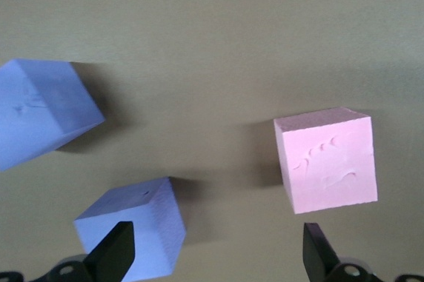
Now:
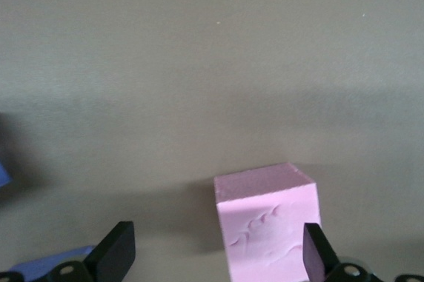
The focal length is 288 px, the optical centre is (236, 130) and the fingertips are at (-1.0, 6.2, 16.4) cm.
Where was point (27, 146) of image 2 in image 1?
[117, 91]
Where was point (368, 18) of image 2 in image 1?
out of view
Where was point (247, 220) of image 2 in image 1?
[307, 148]
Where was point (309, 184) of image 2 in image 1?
[364, 117]
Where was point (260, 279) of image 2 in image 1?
[317, 200]
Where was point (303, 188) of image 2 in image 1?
[359, 120]
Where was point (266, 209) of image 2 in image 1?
[325, 139]
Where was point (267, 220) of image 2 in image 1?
[326, 148]
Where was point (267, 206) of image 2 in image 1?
[326, 136]
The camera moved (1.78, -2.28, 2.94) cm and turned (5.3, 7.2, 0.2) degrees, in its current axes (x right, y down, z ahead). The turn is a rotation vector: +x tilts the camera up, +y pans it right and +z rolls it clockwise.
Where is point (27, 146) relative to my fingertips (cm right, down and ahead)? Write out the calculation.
In image 1: (117, 91)
Lens distortion: small
Without the rotation = (117, 91) rotated by (-5.3, -7.2, -0.2) degrees = (73, 117)
Parallax in x = 73 - 27 = 46 px
Pixels from centre = 73 - 236 = -163 px
Depth = (focal length * move right - pixels from centre * move ahead) / parallax = (288 * 1.78 - (-163) * 2.94) / 46 = (512.64 - (-479.22)) / 46 = 991.86 / 46 = 21.6 cm
Right of the camera = (x - centre x) * depth / focal length = (27 - 236) * 21.6 / 288 = -15.7 cm
Down from the camera = (y - centre y) * depth / focal length = (146 - 130) * 21.6 / 288 = 1.2 cm
Offset = (right, down, depth) - fingertips = (-15.7, 1.2, 21.6) - (-1.0, 6.2, 16.4) = (-14.7, -5.0, 5.2) cm
Would the fingertips close on that exact spot? no
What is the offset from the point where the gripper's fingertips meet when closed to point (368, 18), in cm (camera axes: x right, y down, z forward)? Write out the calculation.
In image 1: out of view, so can't triangulate
Depth by eye ~ 22.3 cm
Right of the camera ~ 10.3 cm
Down from the camera ~ -8.8 cm
Offset = (right, down, depth) - fingertips = (10.3, -8.8, 22.3) - (-1.0, 6.2, 16.4) = (11.3, -15.0, 5.9) cm
Would the fingertips close on that exact spot? no
